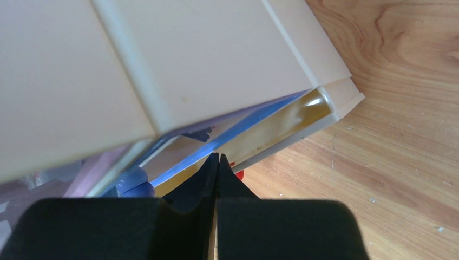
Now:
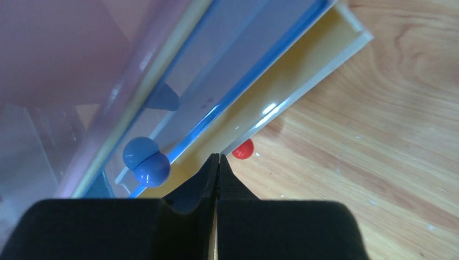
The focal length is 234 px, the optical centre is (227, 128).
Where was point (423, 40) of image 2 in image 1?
[403, 19]
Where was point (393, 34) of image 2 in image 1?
[372, 17]
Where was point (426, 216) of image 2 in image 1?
[433, 216]
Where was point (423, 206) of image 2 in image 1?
[428, 204]
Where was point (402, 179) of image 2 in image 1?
[401, 173]
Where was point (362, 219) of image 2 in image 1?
[363, 219]
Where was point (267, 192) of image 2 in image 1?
[265, 190]
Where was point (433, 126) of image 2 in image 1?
[427, 111]
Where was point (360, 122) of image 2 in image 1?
[349, 112]
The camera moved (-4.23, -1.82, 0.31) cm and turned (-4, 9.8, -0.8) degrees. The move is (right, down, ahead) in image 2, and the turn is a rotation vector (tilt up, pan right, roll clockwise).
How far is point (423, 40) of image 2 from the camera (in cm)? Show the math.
Same point in image 1: (403, 19)
Lens distortion: small
Corrected for the turn = (403, 19) rotated by (4, -9.8, 0.8) degrees = (353, 13)
Parallax in x = 353 − 423 = -70 px
Pixels from centre = 353 − 227 = 126 px
Depth = (focal length × move right − pixels from centre × move ahead) ÷ parallax = (234 × (-4.23) − 126 × 0.31) ÷ (-70) = (-989.82 − 39.06) ÷ (-70) = -1028.88 ÷ (-70) = 14.7 cm
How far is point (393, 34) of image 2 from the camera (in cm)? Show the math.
Same point in image 1: (372, 17)
Lens distortion: small
Corrected for the turn = (372, 17) rotated by (4, -9.8, 0.8) degrees = (327, 9)
Parallax in x = 327 − 393 = -66 px
Pixels from centre = 327 − 227 = 100 px
Depth = (focal length × move right − pixels from centre × move ahead) ÷ parallax = (234 × (-4.23) − 100 × 0.31) ÷ (-66) = (-989.82 − 31) ÷ (-66) = -1020.82 ÷ (-66) = 15.5 cm
